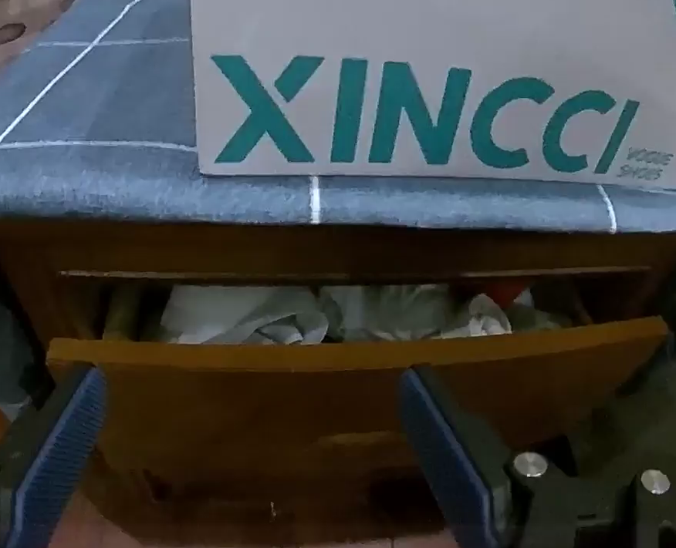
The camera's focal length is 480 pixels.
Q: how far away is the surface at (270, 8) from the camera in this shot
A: It's roughly 0.160 meters from the lens.
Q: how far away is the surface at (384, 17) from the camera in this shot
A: It's roughly 0.169 meters from the lens.
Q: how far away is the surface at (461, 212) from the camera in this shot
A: It's roughly 0.220 meters from the lens.
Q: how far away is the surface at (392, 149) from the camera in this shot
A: It's roughly 0.216 meters from the lens.
